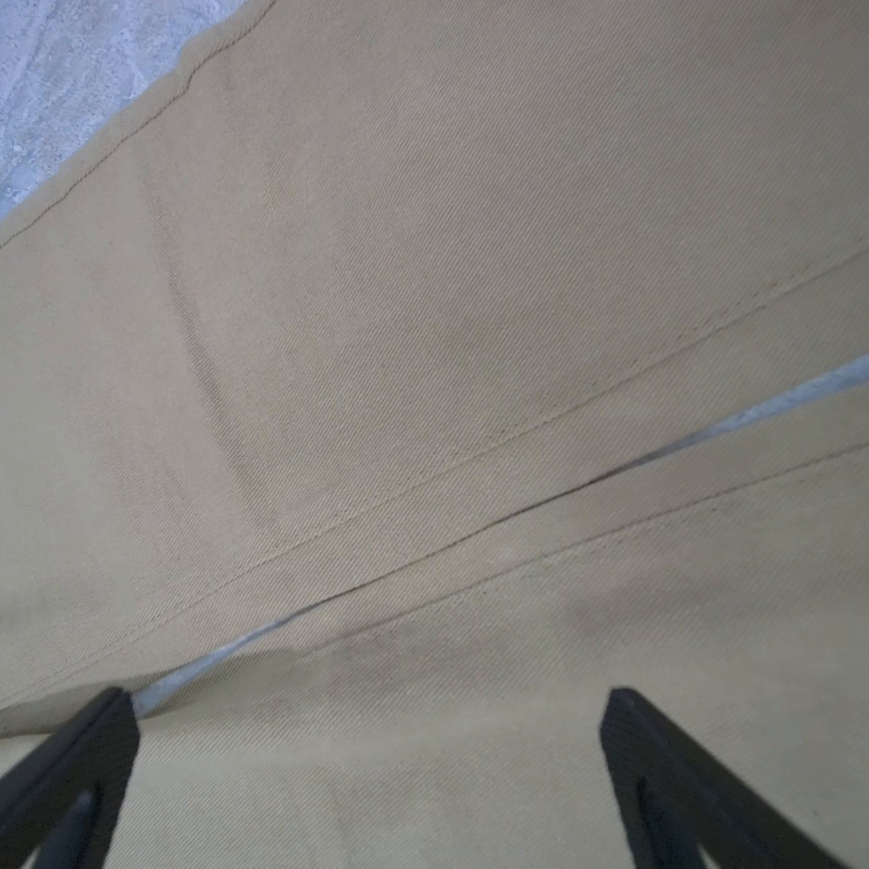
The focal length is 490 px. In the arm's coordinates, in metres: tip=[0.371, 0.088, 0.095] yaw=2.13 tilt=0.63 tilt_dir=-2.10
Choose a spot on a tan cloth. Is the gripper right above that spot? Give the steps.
Tan cloth: pixel (442, 247)
Going straight down, the gripper lands at: (457, 610)
Offset right in the image: about -0.003 m
Offset up in the image: about 0.121 m
Image right, in the arm's axes = (cos(yaw), sin(yaw)) = (cos(2.13), sin(2.13)) = (-0.531, 0.848)
Image up, in the arm's axes = (-sin(yaw), cos(yaw)) = (-0.848, -0.531)
Move = offset right * image right + offset up * image up = -0.003 * (-0.531, 0.848) + 0.121 * (-0.848, -0.531) = (-0.101, -0.067) m
Goal = tip + move = (0.371, 0.088) + (-0.101, -0.067) = (0.270, 0.021) m
Distance to move = sqrt((-0.101)^2 + (-0.067)^2) = 0.121 m
Lined up (within 0.02 m)? 0.121 >= 0.02, so no
